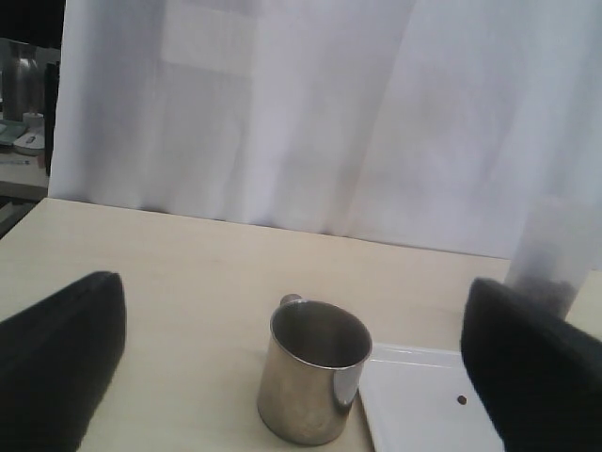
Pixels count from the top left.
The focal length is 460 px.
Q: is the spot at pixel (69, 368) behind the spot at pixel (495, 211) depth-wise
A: no
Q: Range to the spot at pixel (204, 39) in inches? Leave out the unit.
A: 23.7
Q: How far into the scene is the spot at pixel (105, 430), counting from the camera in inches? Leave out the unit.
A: 13.4
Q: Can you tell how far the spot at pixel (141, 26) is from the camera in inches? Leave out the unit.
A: 23.3
